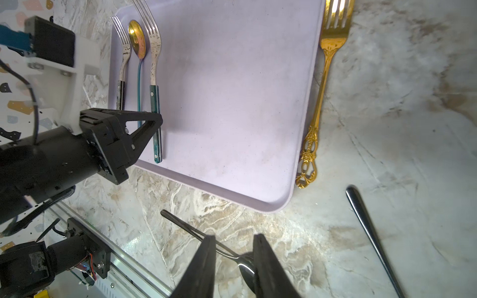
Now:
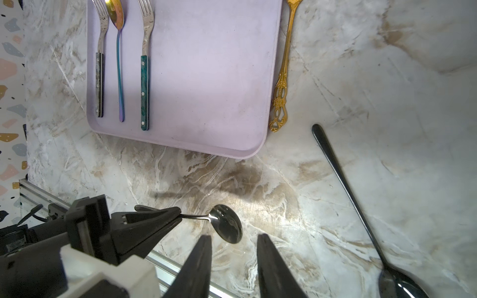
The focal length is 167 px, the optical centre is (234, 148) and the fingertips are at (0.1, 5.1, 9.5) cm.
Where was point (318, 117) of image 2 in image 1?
[354, 179]
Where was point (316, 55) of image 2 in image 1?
[354, 110]
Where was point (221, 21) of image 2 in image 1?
[247, 62]
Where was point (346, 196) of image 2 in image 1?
[385, 274]
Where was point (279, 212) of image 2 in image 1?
[303, 275]
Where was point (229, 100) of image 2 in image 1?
[251, 146]
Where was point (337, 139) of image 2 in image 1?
[376, 207]
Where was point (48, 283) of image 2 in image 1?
out of view
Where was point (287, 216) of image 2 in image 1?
[312, 281]
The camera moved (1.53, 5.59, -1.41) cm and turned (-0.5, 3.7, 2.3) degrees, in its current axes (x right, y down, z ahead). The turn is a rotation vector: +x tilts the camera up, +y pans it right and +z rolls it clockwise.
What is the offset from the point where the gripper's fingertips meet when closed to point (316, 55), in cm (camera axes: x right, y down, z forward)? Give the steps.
Same point in image 1: (354, 110)
Lens distortion: small, but non-square pixels can throw off triangulation
Estimated depth ≈ 18.8 cm
Right of the camera ≈ 9.1 cm
Down from the camera ≈ -9.7 cm
Offset = (right, down, depth) − fingertips = (9.1, -9.7, 18.8) − (0.1, 5.1, 9.5) = (9.0, -14.8, 9.3) cm
Between the fingers? no
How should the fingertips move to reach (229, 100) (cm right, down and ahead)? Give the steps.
Same point in image 1: (251, 146)
Lens distortion: small, but non-square pixels can throw off triangulation
Estimated depth ≈ 23.0 cm
Right of the camera ≈ -0.8 cm
Down from the camera ≈ -6.1 cm
Offset = (right, down, depth) − fingertips = (-0.8, -6.1, 23.0) − (0.1, 5.1, 9.5) = (-0.9, -11.2, 13.5) cm
Between the fingers? no
